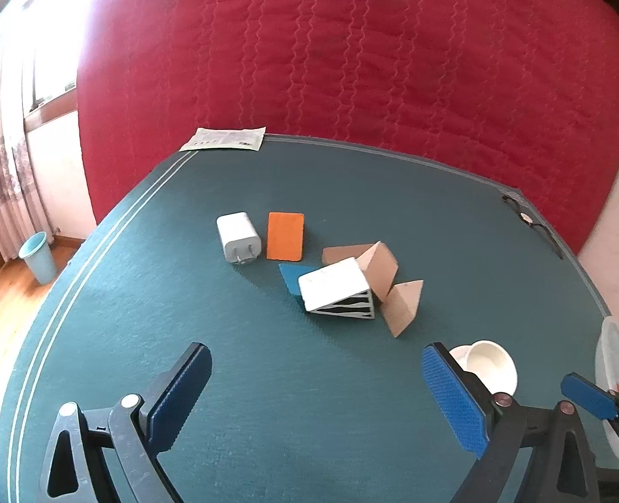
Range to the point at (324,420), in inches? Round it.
Roughly 5 inches.
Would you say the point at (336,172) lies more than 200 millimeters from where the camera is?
Yes.
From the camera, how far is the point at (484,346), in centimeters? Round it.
Roughly 15 centimeters.
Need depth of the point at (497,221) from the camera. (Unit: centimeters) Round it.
Roughly 34 centimeters.
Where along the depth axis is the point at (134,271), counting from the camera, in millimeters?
Roughly 191 millimeters.
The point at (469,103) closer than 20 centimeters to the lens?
No.
